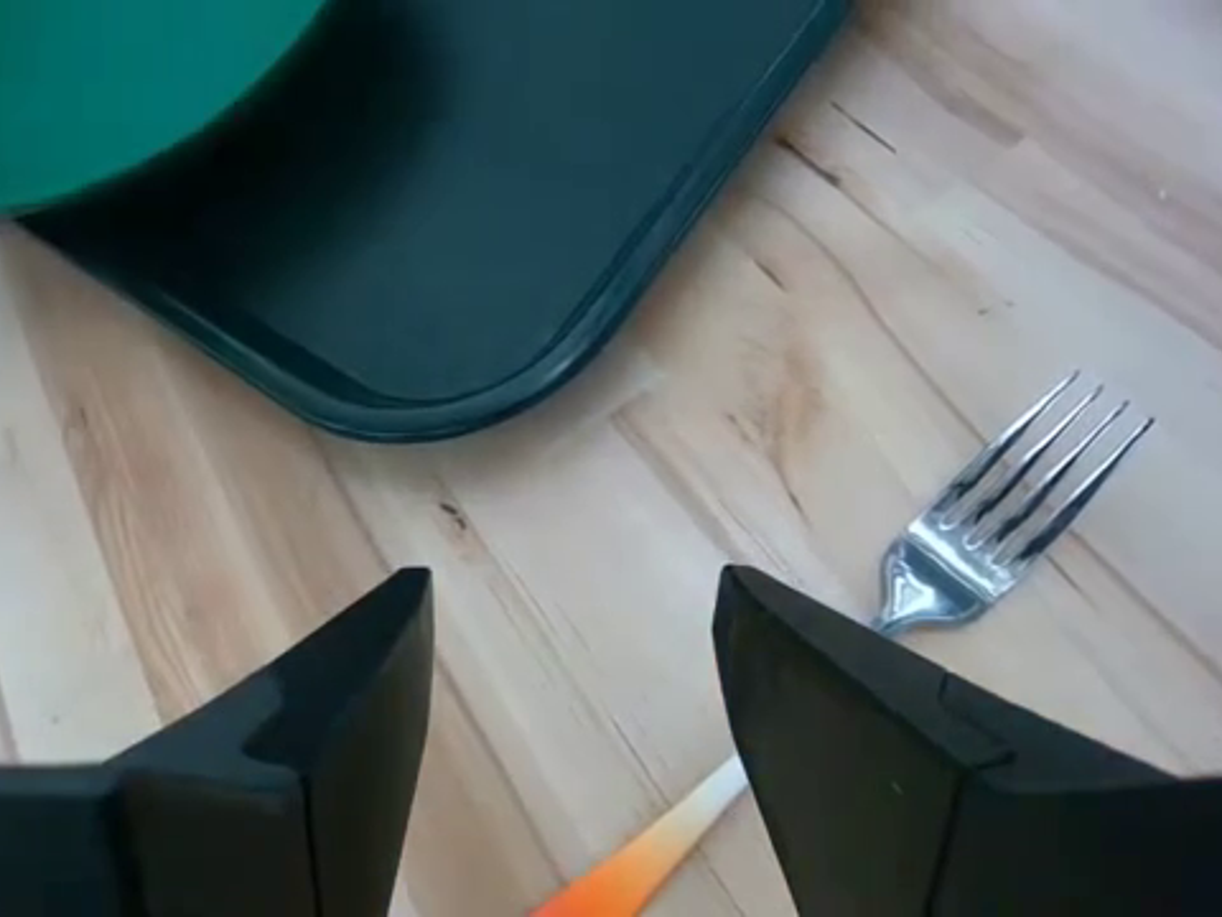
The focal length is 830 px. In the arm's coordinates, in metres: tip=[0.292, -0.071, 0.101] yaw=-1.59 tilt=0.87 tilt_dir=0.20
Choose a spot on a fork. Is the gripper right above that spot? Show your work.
Fork: pixel (966, 548)
Going straight down, the gripper lands at: (652, 738)
Gap right in the image ≈ 0.084 m
Gap up in the image ≈ 0.044 m
Image right, in the arm's axes = (cos(yaw), sin(yaw)) = (cos(-1.59), sin(-1.59)) = (-0.019, -1.000)
Image up, in the arm's axes = (-sin(yaw), cos(yaw)) = (1.000, -0.019)
Move = gap right × image right + gap up × image up = 0.084 × (-0.019, -1.000) + 0.044 × (1.000, -0.019) = (0.042, -0.085) m
Target = tip + move = (0.292, -0.071) + (0.042, -0.085) = (0.334, -0.156) m
Length of the move = √(0.042² + (-0.085)²) = 0.095 m
Lined up (within 0.02 m)? 0.095 ≥ 0.02, so no
